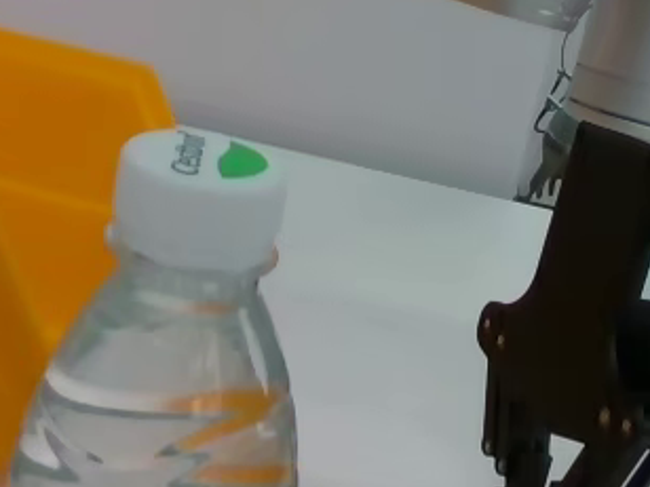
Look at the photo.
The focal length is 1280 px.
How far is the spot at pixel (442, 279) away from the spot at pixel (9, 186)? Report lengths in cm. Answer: 24
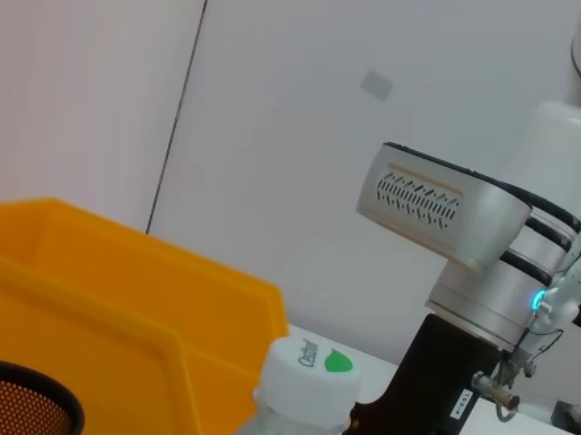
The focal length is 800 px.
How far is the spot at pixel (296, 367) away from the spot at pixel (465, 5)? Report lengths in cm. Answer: 62
